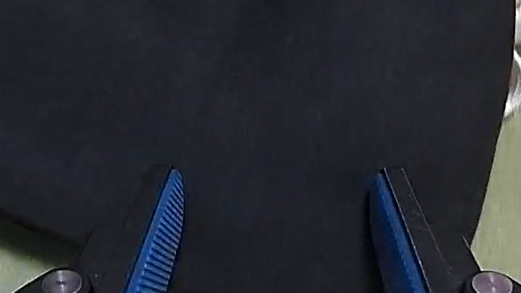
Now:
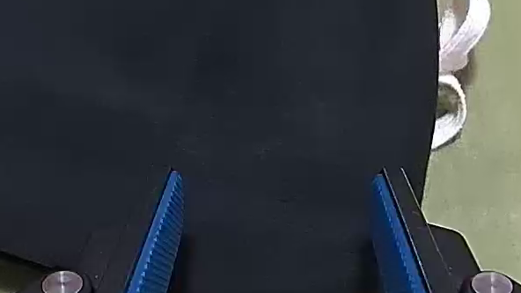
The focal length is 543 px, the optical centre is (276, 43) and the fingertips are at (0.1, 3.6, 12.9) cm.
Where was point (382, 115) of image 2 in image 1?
[450, 81]
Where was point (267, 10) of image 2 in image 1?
out of view
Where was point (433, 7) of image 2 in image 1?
out of view
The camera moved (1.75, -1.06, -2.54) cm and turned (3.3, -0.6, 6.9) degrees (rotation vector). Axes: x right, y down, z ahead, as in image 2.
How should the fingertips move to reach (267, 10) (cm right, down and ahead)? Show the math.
In image 1: out of view, so can't triangulate
Depth by eye ≈ 18.7 cm
Right of the camera = (x − centre x) × depth ÷ focal length = (267 − 276) × 18.7 ÷ 543 = -0.3 cm
Down from the camera = (y − centre y) × depth ÷ focal length = (10 − 43) × 18.7 ÷ 543 = -1.1 cm
Offset = (right, down, depth) − fingertips = (-0.3, -1.1, 18.7) − (0.1, 3.6, 12.9) = (-0.4, -4.7, 5.8) cm
Between the fingers? no
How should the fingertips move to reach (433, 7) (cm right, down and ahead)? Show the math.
In image 1: out of view, so can't triangulate
Depth by eye ≈ 18.3 cm
Right of the camera = (x − centre x) × depth ÷ focal length = (433 − 276) × 18.3 ÷ 543 = 5.3 cm
Down from the camera = (y − centre y) × depth ÷ focal length = (7 − 43) × 18.3 ÷ 543 = -1.2 cm
Offset = (right, down, depth) − fingertips = (5.3, -1.2, 18.3) − (0.1, 3.6, 12.9) = (5.2, -4.8, 5.4) cm
Between the fingers? no
